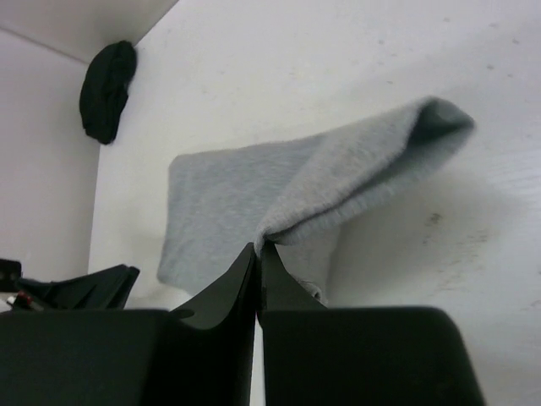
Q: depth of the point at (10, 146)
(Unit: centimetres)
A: Somewhere near 70 cm.
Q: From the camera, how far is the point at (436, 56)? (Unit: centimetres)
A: Maybe 25 cm.
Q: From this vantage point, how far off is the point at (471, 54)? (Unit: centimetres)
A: Roughly 23 cm.
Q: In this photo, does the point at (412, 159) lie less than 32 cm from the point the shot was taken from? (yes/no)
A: yes
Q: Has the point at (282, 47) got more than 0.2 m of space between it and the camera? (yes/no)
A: yes
